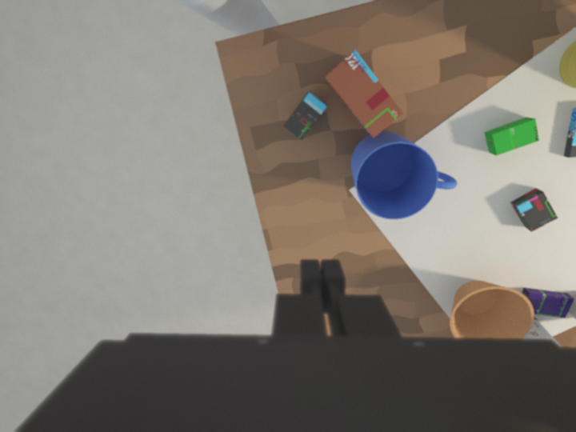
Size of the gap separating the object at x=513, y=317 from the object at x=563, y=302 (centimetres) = 2.6
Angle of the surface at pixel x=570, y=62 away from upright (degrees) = 2
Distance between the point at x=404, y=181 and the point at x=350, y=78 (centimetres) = 20.4
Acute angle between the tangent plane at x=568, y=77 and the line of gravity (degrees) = 2
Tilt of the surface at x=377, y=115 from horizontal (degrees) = 0
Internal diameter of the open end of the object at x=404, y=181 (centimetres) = 9.3
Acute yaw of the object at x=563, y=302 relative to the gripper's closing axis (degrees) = 5
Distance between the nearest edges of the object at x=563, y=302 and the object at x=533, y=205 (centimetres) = 10.8
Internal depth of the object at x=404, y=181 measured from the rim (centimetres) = 11.1
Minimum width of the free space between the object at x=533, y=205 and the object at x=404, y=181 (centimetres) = 12.3
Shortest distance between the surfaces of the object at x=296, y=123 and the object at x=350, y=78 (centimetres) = 1.9
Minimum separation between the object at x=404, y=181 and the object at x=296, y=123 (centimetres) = 7.2
